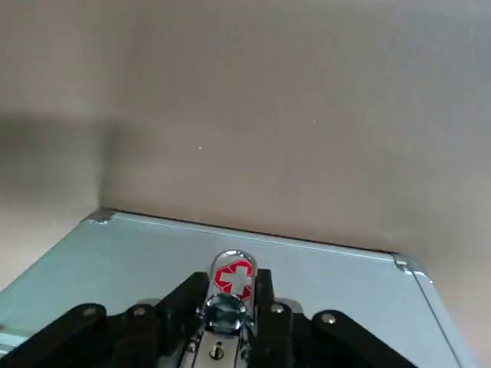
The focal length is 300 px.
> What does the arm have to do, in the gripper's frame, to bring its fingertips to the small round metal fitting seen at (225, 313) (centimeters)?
0.0 cm to the left / 0.0 cm down / 2.7 cm back.
